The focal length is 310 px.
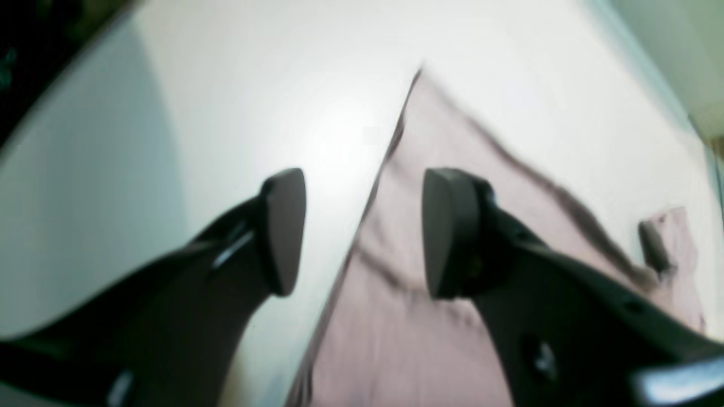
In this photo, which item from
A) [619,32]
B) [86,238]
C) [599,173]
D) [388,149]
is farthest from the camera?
[619,32]

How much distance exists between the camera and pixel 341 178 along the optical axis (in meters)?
0.245

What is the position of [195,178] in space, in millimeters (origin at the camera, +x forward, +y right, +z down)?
(198, -112, -18)

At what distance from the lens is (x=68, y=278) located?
0.161 metres

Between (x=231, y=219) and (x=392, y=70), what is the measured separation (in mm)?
259

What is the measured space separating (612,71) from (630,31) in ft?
0.525

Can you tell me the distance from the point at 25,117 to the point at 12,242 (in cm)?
7.0

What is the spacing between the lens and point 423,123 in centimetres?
29.7

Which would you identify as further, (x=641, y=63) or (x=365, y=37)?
(x=641, y=63)

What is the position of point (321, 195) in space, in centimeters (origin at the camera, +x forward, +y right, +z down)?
(23.4, -3.5, -0.8)

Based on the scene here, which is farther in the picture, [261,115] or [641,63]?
[641,63]

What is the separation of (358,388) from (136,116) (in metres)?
0.232

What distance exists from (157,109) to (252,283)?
0.174 m

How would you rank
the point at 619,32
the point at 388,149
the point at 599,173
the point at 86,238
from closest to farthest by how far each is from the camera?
the point at 86,238 → the point at 388,149 → the point at 599,173 → the point at 619,32

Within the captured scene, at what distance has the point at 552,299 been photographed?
0.064 metres

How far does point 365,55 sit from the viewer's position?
0.284m

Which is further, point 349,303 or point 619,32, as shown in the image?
point 619,32

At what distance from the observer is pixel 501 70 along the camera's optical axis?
0.373 m

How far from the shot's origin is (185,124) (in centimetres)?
20.3

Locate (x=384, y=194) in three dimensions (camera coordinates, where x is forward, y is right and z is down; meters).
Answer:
(0.259, 0.014, -0.010)

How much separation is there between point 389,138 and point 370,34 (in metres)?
0.106

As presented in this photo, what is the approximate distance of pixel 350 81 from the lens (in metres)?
0.270

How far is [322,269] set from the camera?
222 millimetres
